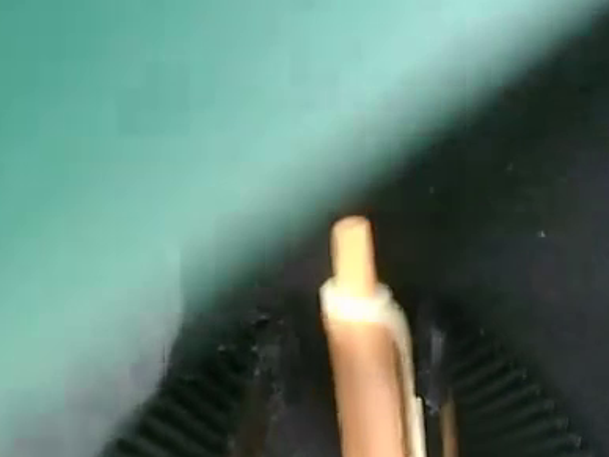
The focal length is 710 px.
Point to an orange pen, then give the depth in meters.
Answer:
(369,396), 0.115 meters

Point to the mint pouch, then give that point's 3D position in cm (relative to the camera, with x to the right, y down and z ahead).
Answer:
(132,47), at (-2.5, -2.7, 10.7)

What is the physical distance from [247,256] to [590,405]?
68 mm

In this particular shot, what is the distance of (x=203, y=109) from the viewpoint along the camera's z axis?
11.0 centimetres

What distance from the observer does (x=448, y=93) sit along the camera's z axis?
0.106 meters

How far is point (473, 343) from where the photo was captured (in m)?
0.111

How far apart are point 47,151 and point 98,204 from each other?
1.1 centimetres

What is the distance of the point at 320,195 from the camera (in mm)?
114

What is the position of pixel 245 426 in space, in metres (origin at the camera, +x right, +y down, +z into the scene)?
(-0.008, 0.028, 0.103)

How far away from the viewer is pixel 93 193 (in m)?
0.116

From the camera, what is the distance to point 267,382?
0.112 metres

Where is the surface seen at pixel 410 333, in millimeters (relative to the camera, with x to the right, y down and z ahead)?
(18, 18, 120)

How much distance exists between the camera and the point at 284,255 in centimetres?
11.8

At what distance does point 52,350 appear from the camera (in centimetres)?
12.8

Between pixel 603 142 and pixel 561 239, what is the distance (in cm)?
1.7

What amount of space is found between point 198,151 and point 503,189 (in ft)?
0.159
